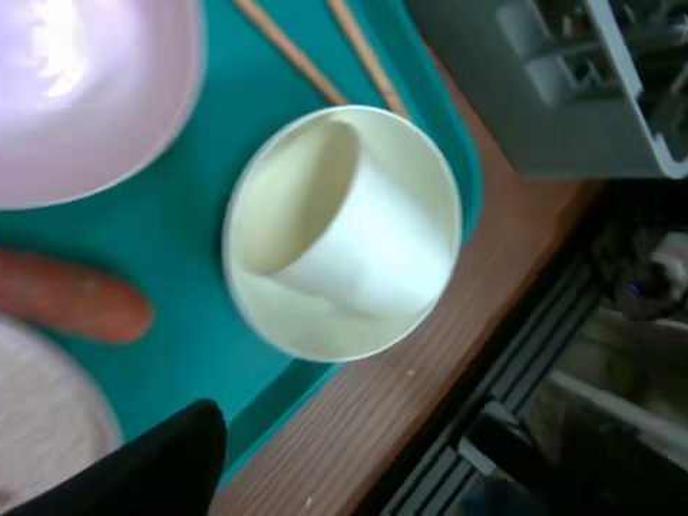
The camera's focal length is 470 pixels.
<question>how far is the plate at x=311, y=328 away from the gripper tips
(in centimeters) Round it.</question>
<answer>14 cm</answer>
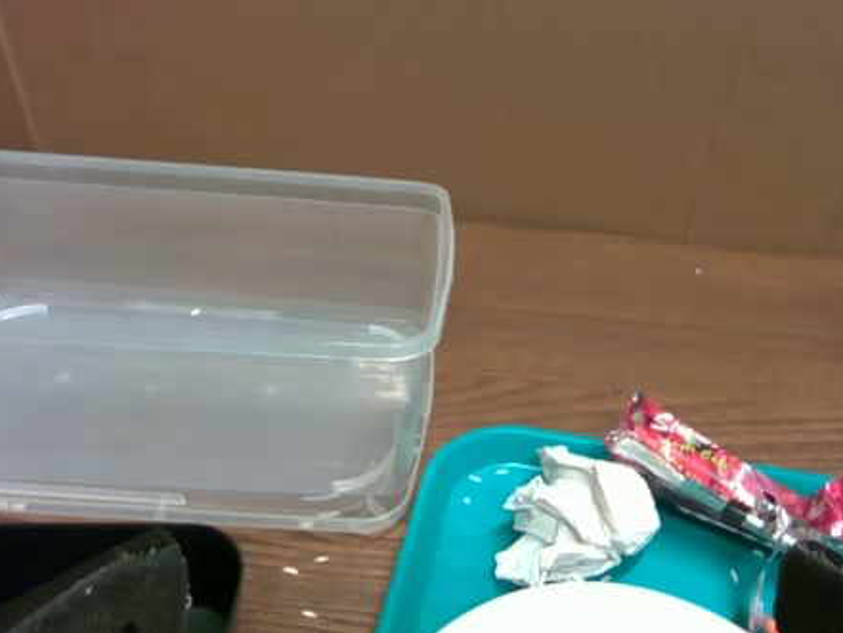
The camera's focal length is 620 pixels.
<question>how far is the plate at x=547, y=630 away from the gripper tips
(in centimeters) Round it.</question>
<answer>17 cm</answer>
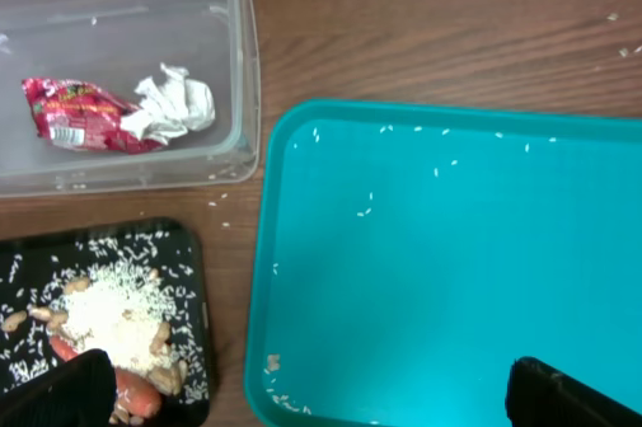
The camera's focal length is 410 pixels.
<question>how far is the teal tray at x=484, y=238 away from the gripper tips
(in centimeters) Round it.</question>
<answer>31 cm</answer>
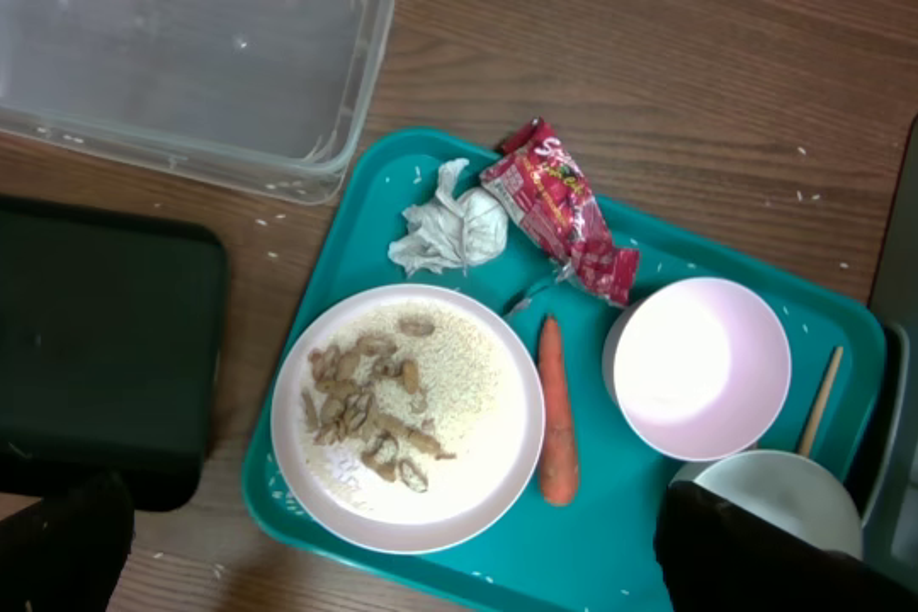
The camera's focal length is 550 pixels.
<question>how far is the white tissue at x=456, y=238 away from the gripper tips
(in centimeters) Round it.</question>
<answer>28 cm</answer>
